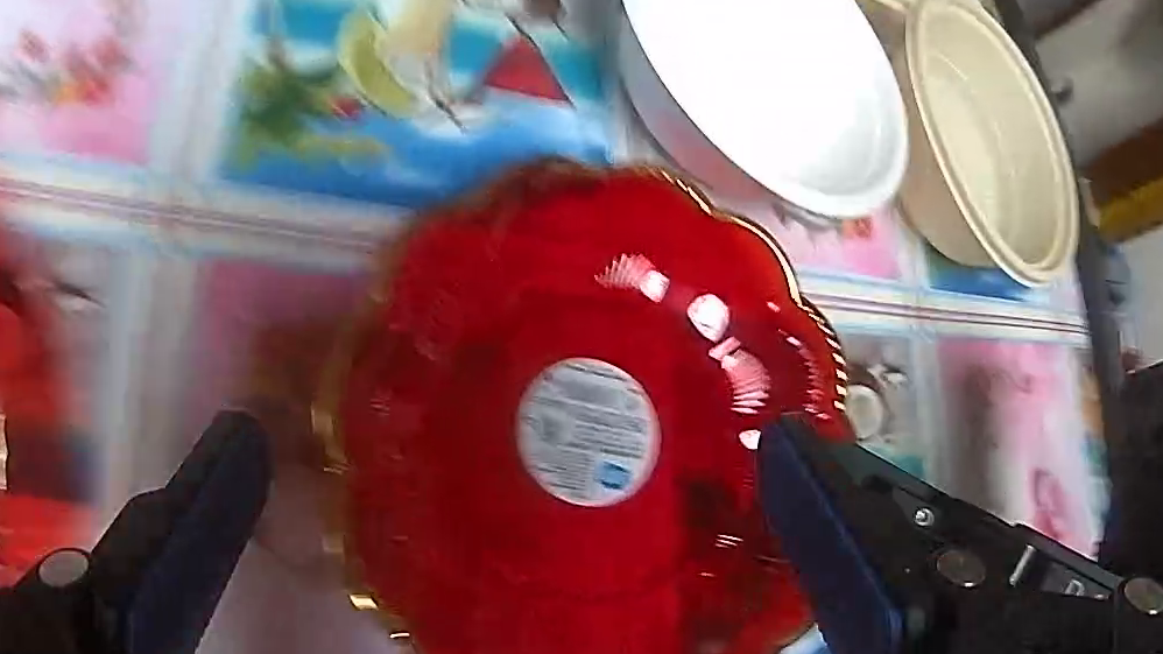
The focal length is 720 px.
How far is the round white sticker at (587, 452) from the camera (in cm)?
20.6
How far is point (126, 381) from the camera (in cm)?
15.9
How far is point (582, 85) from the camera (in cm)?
24.3
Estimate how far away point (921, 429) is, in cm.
24.9
